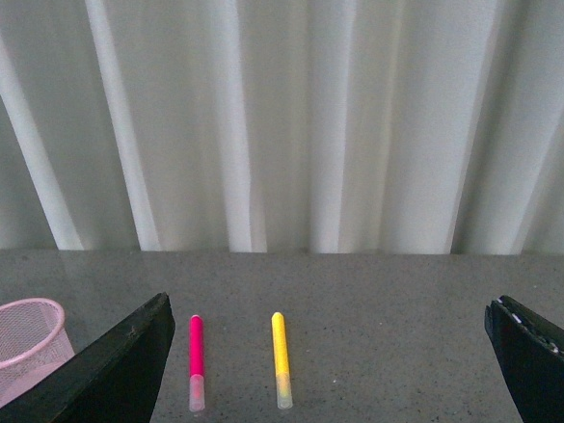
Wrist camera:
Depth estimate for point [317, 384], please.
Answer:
approximately 0.415 meters
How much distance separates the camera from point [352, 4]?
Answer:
approximately 0.468 meters
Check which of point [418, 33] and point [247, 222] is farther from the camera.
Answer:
point [247, 222]
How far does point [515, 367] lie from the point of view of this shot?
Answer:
approximately 0.085 meters
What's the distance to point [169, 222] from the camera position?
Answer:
approximately 0.653 meters
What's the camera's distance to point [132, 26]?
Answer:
approximately 0.501 meters
